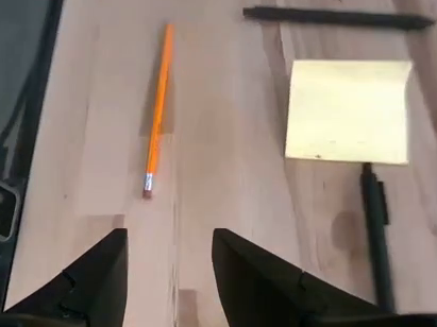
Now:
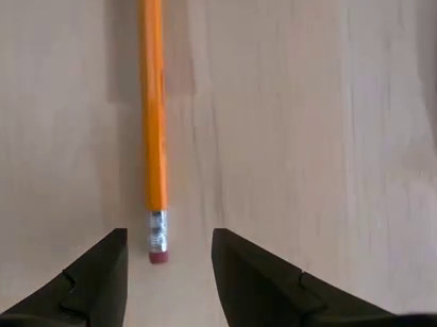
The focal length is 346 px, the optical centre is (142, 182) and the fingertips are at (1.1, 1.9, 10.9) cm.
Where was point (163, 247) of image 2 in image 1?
[150, 187]
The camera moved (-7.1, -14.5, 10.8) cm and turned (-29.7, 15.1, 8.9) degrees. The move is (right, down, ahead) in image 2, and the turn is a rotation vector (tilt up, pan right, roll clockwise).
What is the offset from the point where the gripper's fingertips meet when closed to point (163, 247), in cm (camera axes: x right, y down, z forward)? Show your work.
In image 1: (150, 187)
Lens distortion: small
Without the rotation = (150, 187) rotated by (29.7, -15.1, -8.9) degrees = (34, -6)
Disparity in y = -6 - 247 = -253 px
Pixels from centre = -6 - 182 = -188 px
Depth = (focal length * move down - pixels from centre * move ahead) / disparity = (346 * (-14.5) - (-188) * 10.8) / (-253) = (-5017 - (-2030.4)) / (-253) = -2986.6 / (-253) = 11.8 cm
Right of the camera = (x - centre x) * depth / focal length = (163 - 142) * 11.8 / 346 = 0.7 cm
Down from the camera = (y - centre y) * depth / focal length = (247 - 182) * 11.8 / 346 = 2.2 cm
Offset = (right, down, depth) - fingertips = (0.7, 2.2, 11.8) - (1.1, 1.9, 10.9) = (-0.4, 0.3, 0.9) cm
Would closing now pinch that exact spot? maybe
